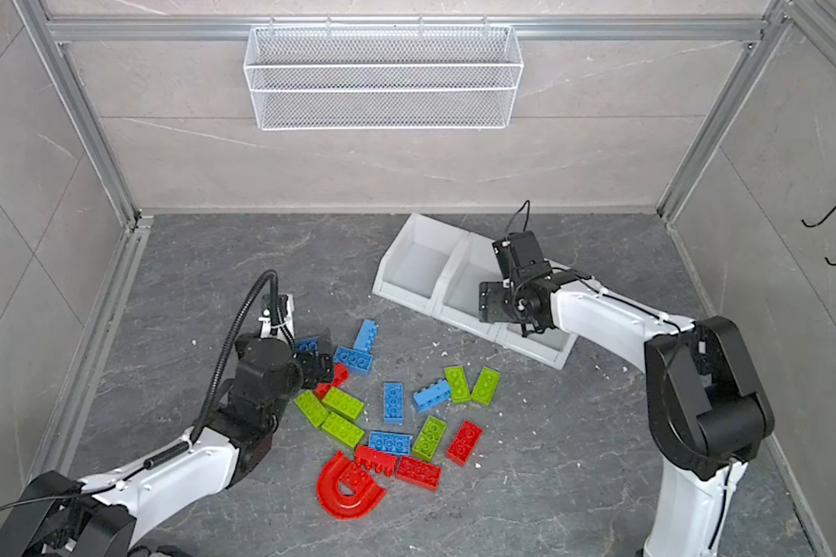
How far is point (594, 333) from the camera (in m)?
0.659
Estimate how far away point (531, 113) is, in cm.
108.7
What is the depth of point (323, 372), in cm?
82.0
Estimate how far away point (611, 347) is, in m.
0.635
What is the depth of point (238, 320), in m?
0.632
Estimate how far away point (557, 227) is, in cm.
121.9
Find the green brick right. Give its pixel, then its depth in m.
(426, 445), 0.882 m
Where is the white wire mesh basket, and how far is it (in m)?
(466, 84), 0.899 m
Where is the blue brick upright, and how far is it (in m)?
(365, 340), 0.992 m
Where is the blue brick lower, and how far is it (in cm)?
(397, 444), 88.6 cm
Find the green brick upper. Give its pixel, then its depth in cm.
(348, 405), 92.9 cm
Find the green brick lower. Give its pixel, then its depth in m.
(342, 428), 0.905 m
